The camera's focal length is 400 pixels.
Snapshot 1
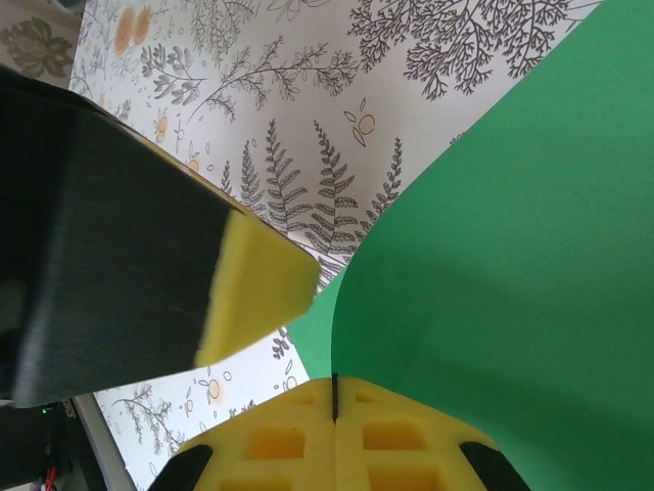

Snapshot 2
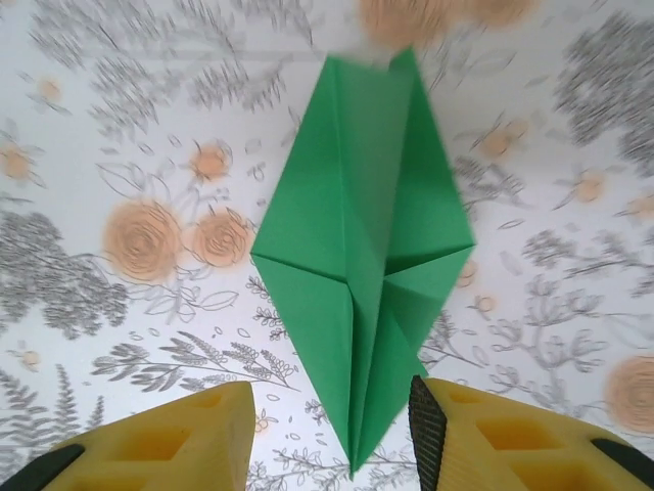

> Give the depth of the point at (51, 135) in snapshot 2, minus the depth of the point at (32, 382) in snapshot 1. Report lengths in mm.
125 millimeters.
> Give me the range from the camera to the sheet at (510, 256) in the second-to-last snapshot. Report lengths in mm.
104 millimeters.
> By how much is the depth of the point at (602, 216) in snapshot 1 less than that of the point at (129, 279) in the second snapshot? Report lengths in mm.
113 millimeters.
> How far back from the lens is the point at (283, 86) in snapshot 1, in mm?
181 millimeters.
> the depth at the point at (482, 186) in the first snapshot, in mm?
110 millimeters.
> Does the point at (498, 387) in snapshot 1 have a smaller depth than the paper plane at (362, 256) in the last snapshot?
Yes.
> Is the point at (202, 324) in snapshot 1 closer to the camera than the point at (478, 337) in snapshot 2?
Yes.
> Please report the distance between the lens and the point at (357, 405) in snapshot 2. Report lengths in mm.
188 millimeters.
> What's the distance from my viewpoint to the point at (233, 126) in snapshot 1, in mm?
206 millimeters.
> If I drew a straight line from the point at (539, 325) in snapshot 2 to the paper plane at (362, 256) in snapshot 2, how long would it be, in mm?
95 millimeters.
